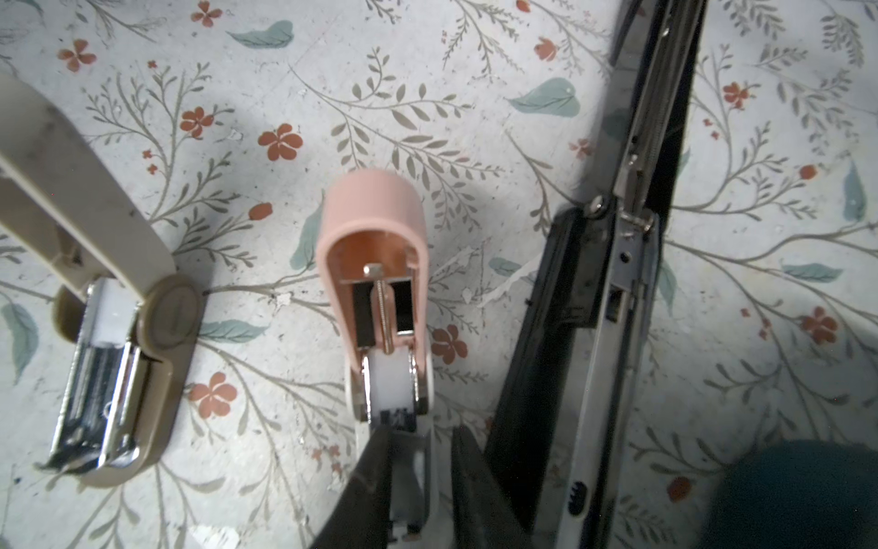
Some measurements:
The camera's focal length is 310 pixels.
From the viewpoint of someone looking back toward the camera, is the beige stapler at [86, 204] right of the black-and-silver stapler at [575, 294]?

yes

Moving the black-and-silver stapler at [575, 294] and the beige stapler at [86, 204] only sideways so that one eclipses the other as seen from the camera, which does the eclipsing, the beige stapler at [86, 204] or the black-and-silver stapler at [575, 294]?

the beige stapler

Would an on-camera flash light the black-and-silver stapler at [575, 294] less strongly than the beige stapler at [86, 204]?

yes

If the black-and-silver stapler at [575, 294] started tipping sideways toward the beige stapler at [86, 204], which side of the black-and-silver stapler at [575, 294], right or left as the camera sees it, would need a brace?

left

